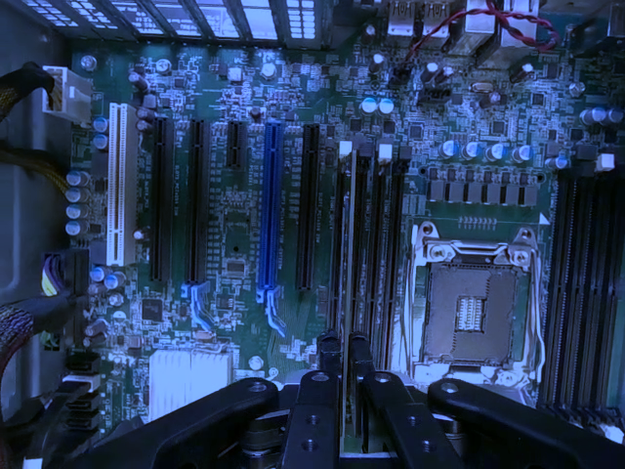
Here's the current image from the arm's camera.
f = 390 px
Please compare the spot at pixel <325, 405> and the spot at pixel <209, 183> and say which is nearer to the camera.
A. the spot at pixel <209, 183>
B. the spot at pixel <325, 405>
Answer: B
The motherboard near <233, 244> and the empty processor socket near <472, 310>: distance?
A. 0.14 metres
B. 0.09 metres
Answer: A
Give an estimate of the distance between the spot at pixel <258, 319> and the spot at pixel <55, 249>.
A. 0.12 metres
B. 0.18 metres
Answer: A
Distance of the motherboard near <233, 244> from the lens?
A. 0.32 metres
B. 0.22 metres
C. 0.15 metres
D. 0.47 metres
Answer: B
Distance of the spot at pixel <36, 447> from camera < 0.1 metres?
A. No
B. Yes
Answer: A
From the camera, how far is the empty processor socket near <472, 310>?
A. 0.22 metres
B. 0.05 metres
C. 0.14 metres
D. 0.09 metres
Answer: A
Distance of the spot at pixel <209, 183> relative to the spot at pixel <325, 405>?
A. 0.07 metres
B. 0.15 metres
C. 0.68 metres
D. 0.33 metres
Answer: B
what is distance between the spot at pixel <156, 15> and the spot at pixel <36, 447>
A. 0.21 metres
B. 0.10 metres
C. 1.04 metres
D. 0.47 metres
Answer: A
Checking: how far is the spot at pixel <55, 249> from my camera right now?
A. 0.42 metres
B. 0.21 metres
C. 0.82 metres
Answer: B
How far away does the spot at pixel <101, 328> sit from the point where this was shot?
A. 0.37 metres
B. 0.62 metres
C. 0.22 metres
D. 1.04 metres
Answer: C
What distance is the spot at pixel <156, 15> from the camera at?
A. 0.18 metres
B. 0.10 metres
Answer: A
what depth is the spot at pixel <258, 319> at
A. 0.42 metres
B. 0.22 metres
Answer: B
